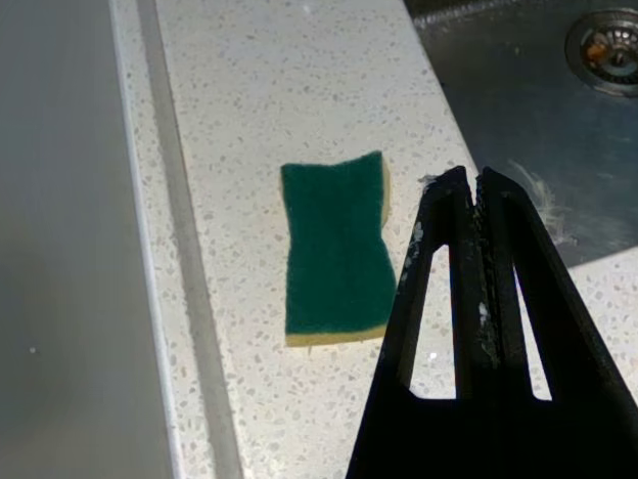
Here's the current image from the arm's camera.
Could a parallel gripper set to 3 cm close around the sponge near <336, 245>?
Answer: No.
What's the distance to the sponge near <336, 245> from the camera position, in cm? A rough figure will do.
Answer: 34 cm.
